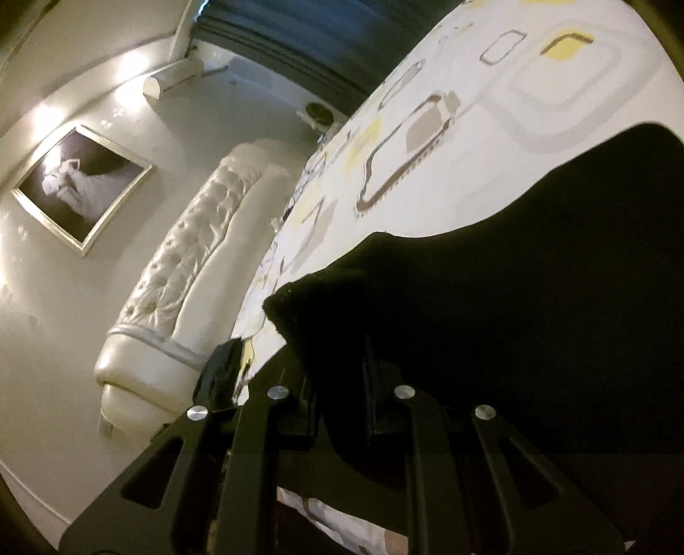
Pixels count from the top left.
Where along the depth axis is pixel (316, 212), counting from the camera?
A) 0.1 m
B) 0.2 m
C) 0.4 m
D) 0.8 m
Answer: D
Could you tell me how far apart pixel (311, 127) and pixel (316, 212) really are?
A) 2.3 m
B) 1.1 m
Answer: A
Which of pixel (197, 118) and pixel (203, 260) is the camera farther from?
A) pixel (197, 118)
B) pixel (203, 260)
Answer: A
how far away is pixel (311, 127) from the camera in this shot
A) 5.4 m
B) 0.6 m
C) 1.2 m
D) 2.6 m
Answer: D
Where along the depth axis is pixel (381, 86), counting from the camera?
A) 1.1 m
B) 1.6 m
Answer: A
how far apart pixel (197, 118) and pixel (203, 260)
A) 3.6 m
B) 2.5 m
C) 5.1 m
D) 1.7 m
Answer: D
What is the distance between the camera and pixel (369, 56)?
A) 3.9 m
B) 2.1 m
Answer: B
